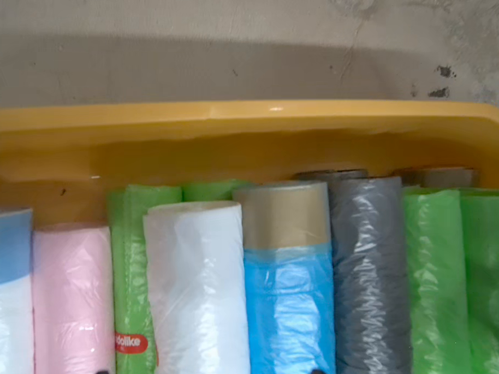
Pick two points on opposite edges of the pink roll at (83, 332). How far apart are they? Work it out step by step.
True size ≈ 3.6 cm
Endpoints: (34, 334), (113, 332)
Apparent size = √((113 - 34)² + (334 - 332)²) = 79 px
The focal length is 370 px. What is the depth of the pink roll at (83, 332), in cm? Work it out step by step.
Distance = focal length × true size / apparent size = 370 × 3.6 / 79 = 16.9 cm
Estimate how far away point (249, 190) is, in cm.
16.6
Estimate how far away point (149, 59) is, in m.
0.224
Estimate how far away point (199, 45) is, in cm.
23.4
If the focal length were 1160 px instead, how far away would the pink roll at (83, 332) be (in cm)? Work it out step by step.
Distance = focal length × true size / apparent size = 1160 × 3.6 / 79 = 52.9 cm
